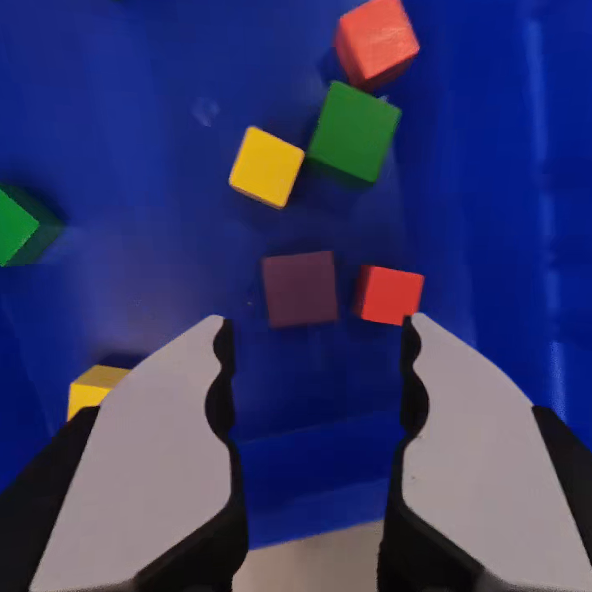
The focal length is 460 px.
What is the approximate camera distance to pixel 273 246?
18.7cm

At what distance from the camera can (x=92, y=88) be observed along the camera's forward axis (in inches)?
7.00

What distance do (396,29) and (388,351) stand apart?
11.6 cm

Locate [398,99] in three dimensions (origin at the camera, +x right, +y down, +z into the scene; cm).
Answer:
(4.0, -7.4, 18.4)

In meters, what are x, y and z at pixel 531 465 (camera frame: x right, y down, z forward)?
(0.040, 0.029, 0.073)

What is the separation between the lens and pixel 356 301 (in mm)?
185

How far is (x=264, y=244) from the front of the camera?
18.6 centimetres

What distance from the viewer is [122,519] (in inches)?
2.65

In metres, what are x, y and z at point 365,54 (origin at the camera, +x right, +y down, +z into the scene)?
(0.024, -0.078, 0.161)

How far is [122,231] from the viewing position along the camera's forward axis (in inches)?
7.20

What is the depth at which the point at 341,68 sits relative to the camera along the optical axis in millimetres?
182

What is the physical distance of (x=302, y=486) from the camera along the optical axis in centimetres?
15.6

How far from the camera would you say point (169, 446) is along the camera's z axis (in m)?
0.080
